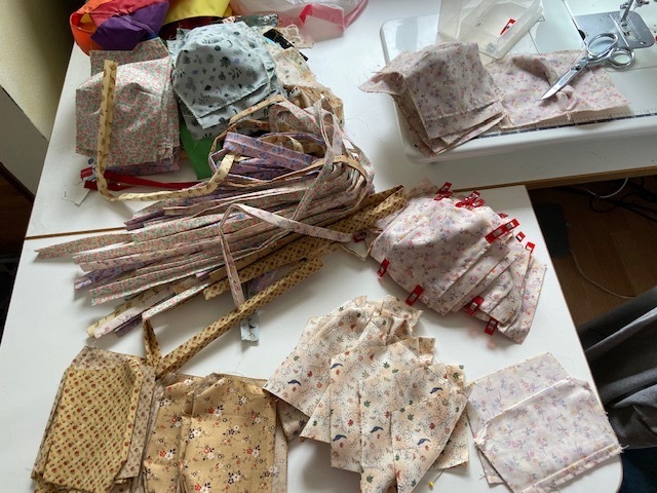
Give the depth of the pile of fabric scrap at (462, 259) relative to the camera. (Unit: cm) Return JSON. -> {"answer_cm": 110.9}
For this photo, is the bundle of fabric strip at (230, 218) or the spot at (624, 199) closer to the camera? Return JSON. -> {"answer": "bundle of fabric strip at (230, 218)"}
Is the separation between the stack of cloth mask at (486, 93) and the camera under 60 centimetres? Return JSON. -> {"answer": false}
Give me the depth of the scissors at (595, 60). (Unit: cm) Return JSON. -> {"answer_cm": 120.3}
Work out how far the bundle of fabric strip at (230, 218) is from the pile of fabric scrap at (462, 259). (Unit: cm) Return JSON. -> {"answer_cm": 31.9}
